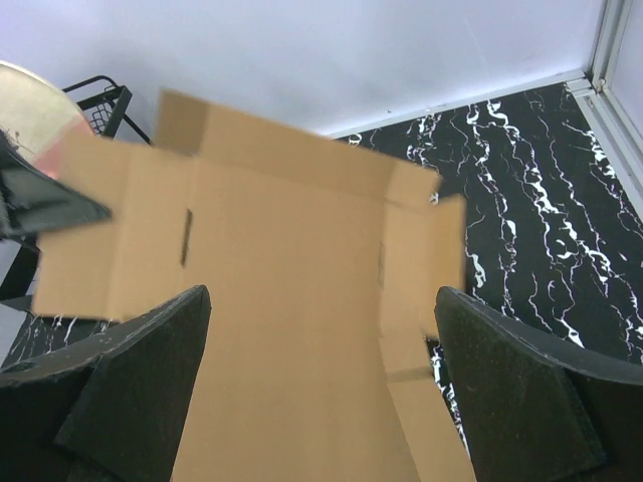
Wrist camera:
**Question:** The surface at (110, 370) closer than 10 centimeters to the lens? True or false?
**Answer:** true

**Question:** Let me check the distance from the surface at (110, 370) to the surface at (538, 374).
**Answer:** A straight line from the surface at (110, 370) to the surface at (538, 374) would be 8.7 centimeters long.

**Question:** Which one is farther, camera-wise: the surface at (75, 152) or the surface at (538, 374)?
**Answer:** Between the surface at (538, 374) and the surface at (75, 152), the one that lies farther from the camera is the surface at (75, 152).

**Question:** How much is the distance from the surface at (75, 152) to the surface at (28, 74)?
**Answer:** The distance of the surface at (75, 152) from the surface at (28, 74) is about 25.5 centimeters.

